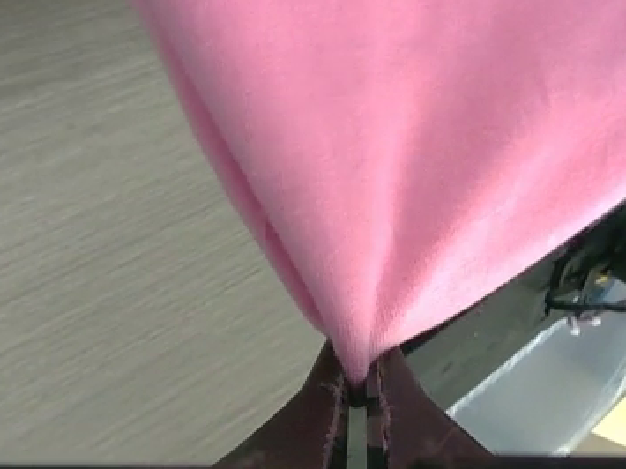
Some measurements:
Q: How far does the point at column 254, row 115 lie from the point of view of this shot?
A) 13.8 cm B) 21.3 cm
A: A
Q: The point at column 291, row 205 and the point at column 43, row 18: which one is nearer to the camera?
A) the point at column 43, row 18 B) the point at column 291, row 205
A: B
Q: Tell me which of the point at column 201, row 438 and the point at column 307, row 80 sits nearer to the lens.
A) the point at column 307, row 80 B) the point at column 201, row 438
A: A
Q: How far is the point at column 201, row 438 located from the point at column 307, row 80?
A) 11.0 cm B) 15.9 cm C) 22.9 cm
A: C
Q: Relative to the camera, is the point at column 547, row 450 nearer than the point at column 23, row 293?
A) No B) Yes
A: A
